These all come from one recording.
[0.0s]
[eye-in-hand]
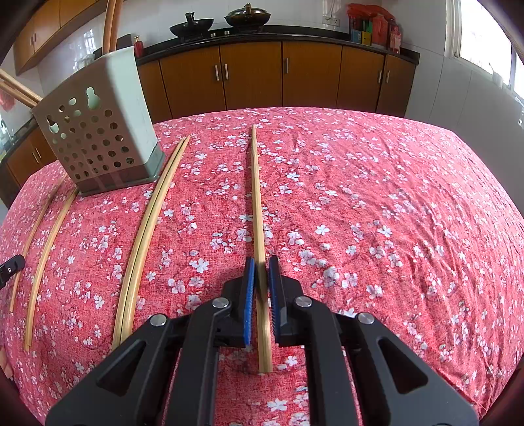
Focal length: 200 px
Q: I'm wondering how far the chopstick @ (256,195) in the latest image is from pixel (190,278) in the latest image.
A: roughly 3.3 inches
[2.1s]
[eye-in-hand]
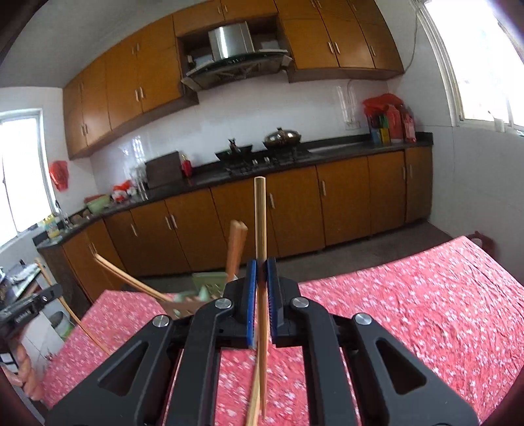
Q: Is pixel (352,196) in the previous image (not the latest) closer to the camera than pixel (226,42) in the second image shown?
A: yes
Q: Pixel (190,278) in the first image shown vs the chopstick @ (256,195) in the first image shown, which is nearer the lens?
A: pixel (190,278) in the first image shown
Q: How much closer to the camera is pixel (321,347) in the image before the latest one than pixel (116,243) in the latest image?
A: 59.9 inches
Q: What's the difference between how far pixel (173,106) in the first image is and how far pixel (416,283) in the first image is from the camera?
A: roughly 40.0 inches
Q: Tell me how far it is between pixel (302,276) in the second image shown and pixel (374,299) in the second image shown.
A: roughly 43.3 inches
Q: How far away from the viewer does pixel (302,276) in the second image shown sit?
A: roughly 55.6 inches
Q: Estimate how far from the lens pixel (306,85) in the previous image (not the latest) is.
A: roughly 45.4 inches
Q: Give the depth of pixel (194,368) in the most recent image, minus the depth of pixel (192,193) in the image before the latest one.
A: -5.5 inches
